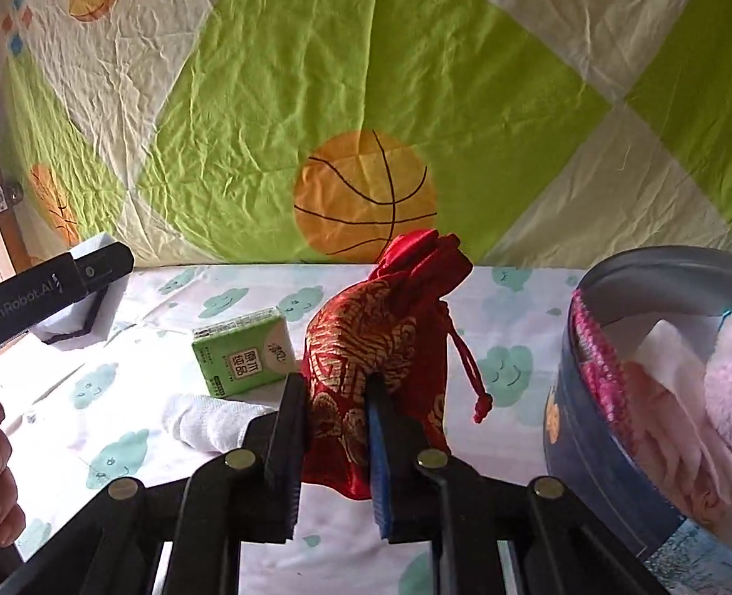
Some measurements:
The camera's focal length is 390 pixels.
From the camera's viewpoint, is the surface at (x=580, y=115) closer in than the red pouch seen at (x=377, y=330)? no
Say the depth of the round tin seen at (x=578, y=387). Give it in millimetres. around 138 millimetres
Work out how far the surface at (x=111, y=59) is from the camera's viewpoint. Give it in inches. around 13.3 inches
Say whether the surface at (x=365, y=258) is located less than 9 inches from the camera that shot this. no
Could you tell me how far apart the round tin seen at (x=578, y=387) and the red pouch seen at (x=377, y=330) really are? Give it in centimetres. around 8.9 centimetres
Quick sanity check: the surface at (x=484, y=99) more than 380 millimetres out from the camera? no
